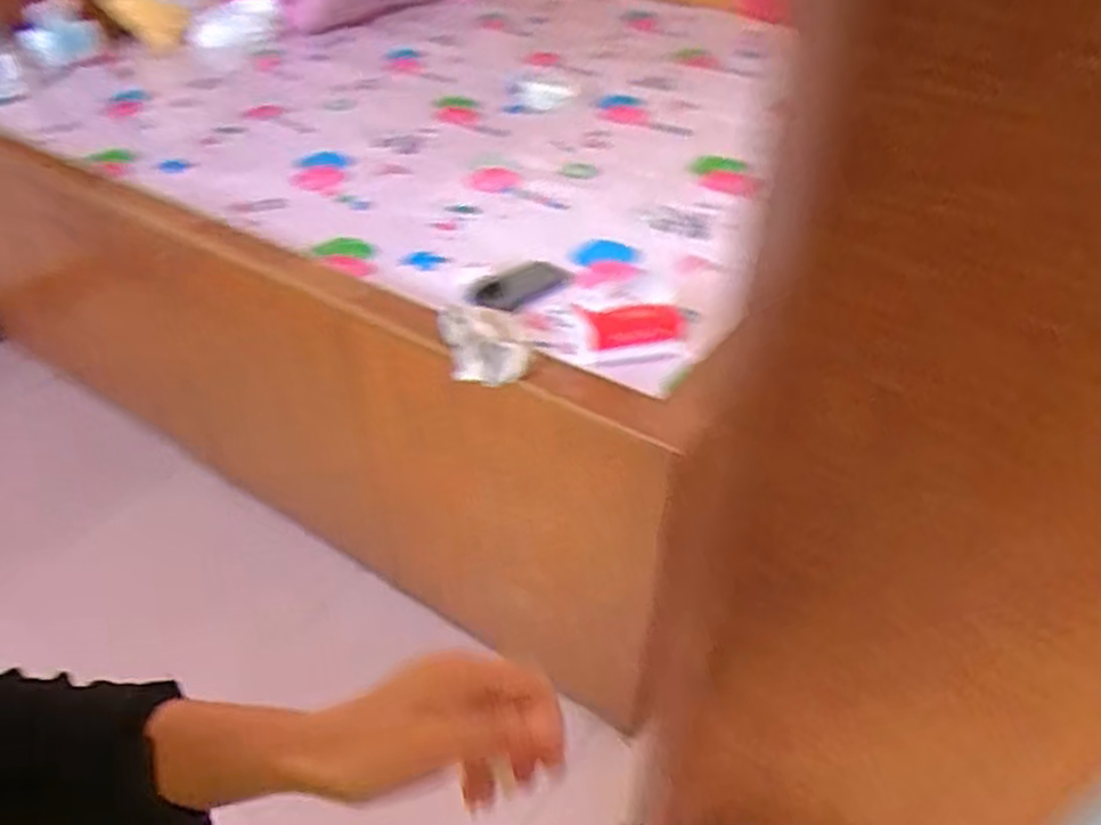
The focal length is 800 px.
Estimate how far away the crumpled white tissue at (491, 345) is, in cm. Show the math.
Endpoints: (445, 345), (531, 345)
Real size ~ 11.6 cm
Apparent size = 531 - 445 = 86 px
Distance = focal length * real size / apparent size = 800 * 11.6 / 86 = 107.9 cm
